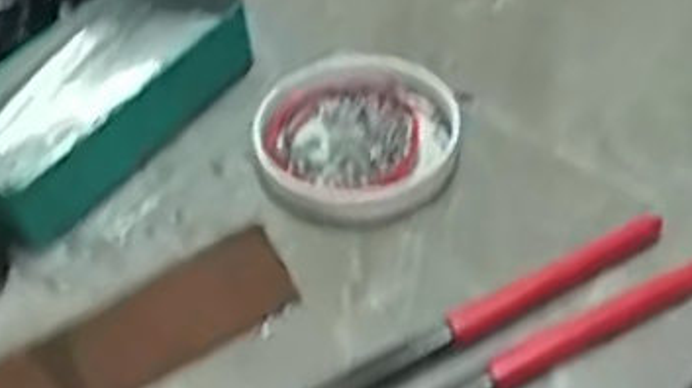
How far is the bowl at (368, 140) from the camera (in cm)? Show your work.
Edge pixels: (250, 137), (461, 137)
True size ≈ 9.2 cm
Size in the image = 461 − 250 = 211 px
Focal length ≈ 1120 px
Depth = focal length × true size / size in the image = 1120 × 9.2 / 211 = 48.8 cm
